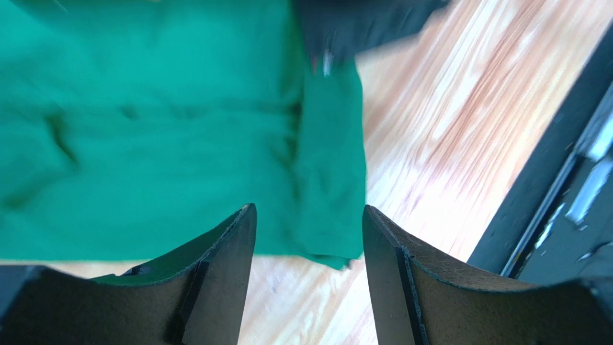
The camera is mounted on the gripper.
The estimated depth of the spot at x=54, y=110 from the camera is 25.8 cm.
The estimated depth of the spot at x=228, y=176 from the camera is 25.9 cm.
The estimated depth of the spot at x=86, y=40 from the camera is 25.8 cm.
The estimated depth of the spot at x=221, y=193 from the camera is 25.8 cm.
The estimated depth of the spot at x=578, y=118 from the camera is 26.3 cm.
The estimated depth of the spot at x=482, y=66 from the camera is 26.9 cm.
